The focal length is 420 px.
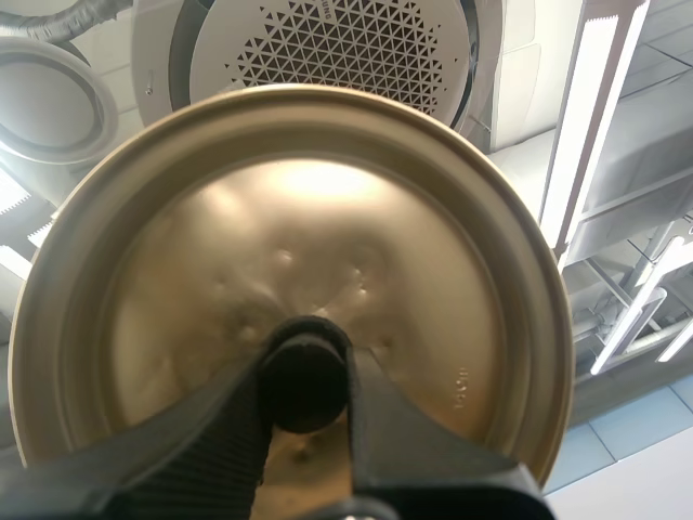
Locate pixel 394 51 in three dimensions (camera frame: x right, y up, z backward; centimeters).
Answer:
(11.0, 56.3, -113.9)

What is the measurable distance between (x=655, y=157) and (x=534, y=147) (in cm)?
63.2

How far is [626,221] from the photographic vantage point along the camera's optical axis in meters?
2.469

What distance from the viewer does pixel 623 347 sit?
512.1 cm

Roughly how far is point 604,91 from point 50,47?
1812 millimetres

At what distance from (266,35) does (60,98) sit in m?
0.575

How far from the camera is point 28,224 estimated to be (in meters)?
1.245

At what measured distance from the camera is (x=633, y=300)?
3939 millimetres

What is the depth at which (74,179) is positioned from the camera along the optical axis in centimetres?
122.2

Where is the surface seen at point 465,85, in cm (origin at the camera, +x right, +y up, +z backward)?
(35.1, 55.0, -132.7)

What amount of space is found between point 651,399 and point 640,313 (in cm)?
169.8

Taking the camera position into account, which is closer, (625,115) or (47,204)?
(47,204)

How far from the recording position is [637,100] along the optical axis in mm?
2364

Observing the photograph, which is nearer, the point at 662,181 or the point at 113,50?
the point at 113,50

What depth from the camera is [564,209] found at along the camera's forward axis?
213.8 cm

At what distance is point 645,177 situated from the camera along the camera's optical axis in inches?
93.49

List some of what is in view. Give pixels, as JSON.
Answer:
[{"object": "lid", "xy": [326, 239]}]

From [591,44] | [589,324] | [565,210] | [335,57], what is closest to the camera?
[335,57]
